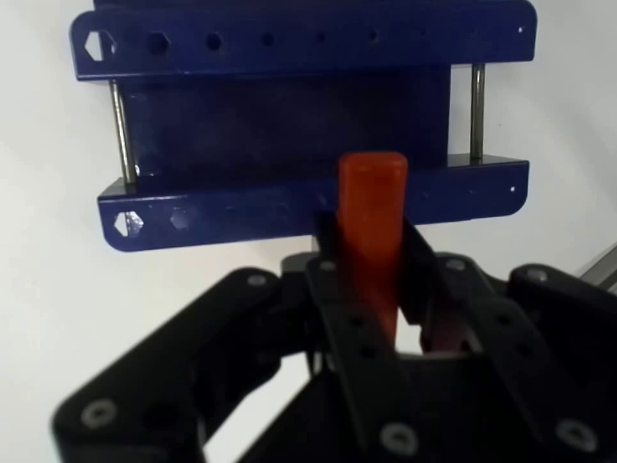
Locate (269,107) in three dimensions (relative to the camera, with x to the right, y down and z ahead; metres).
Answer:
(-0.019, -0.059, 0.223)

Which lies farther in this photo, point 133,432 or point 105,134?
point 105,134

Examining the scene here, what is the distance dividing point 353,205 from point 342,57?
7.6cm

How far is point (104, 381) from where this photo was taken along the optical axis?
0.278 ft

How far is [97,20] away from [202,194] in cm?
7.4

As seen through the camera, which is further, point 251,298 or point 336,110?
point 336,110

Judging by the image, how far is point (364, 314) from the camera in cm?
10.0

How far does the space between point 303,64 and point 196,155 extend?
2.73 inches

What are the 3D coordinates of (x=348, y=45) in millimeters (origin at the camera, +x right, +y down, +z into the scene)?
(15, -73, 187)

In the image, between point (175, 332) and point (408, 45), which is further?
point (408, 45)

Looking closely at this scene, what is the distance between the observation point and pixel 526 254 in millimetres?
330

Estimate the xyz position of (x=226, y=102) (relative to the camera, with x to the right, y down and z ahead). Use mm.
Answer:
(-38, -60, 219)

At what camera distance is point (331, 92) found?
0.226m

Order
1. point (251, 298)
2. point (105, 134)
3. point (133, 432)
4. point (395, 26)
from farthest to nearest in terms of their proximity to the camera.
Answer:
1. point (105, 134)
2. point (395, 26)
3. point (251, 298)
4. point (133, 432)

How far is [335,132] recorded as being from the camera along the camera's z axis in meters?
0.231

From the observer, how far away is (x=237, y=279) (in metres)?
0.121

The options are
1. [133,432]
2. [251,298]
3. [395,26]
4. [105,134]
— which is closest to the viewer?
[133,432]

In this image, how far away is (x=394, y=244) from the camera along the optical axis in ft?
0.481

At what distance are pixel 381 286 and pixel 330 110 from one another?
0.109 metres

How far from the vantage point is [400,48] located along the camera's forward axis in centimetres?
19.1

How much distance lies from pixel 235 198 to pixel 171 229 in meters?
0.030

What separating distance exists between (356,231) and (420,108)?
0.379 feet

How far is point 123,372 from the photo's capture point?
8.7 cm
